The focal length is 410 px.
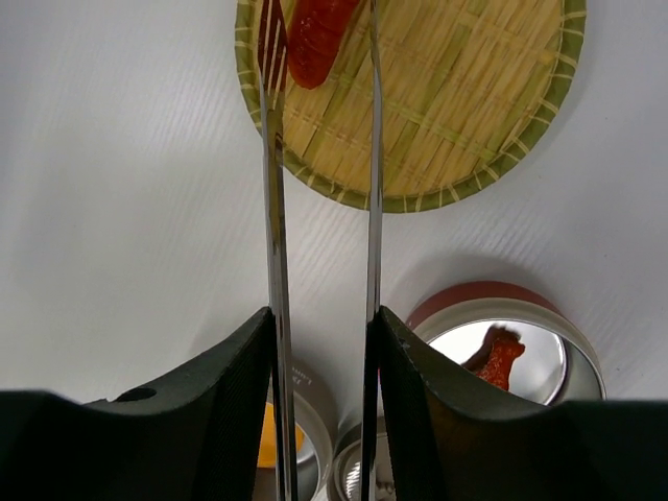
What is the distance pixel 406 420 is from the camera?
79mm

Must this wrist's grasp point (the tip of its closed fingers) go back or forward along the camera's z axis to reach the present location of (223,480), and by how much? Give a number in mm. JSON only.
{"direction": "back", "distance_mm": 79}

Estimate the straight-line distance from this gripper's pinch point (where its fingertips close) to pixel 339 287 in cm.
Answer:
12.9

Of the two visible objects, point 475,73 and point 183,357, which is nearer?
point 475,73

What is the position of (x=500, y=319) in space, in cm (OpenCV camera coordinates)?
(8.6, 3.4, 21.1)

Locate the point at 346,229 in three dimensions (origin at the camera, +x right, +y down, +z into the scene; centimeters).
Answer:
(0.8, -1.6, 26.5)

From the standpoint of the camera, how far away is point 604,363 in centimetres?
26.0

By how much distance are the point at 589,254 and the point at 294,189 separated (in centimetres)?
18.4

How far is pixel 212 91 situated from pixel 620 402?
0.883 feet

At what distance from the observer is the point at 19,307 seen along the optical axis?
334mm

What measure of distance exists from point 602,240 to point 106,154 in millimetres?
324

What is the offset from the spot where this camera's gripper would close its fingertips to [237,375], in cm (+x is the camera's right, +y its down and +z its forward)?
(-1.6, 0.5, -6.5)

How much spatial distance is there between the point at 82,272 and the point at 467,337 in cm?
28.6

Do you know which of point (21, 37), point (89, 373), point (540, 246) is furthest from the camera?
point (89, 373)

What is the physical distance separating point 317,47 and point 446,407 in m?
0.200

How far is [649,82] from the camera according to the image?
21.2 cm

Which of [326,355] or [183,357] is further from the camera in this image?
[183,357]

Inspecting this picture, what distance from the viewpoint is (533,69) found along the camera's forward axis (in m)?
0.207

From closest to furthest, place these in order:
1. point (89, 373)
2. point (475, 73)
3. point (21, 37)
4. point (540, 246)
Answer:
point (475, 73), point (540, 246), point (21, 37), point (89, 373)

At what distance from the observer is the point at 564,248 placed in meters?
0.244

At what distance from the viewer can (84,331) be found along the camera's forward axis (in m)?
0.329

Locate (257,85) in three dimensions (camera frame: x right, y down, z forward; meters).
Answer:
(-0.044, -0.096, 0.232)

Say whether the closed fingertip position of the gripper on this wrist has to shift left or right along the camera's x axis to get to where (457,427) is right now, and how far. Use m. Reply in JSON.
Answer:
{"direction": "right", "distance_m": 0.019}

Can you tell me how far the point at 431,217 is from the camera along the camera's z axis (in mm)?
253

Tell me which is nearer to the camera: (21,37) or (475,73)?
(475,73)

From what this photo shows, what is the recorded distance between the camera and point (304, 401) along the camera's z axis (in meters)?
0.261

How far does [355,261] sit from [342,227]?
2.4 centimetres
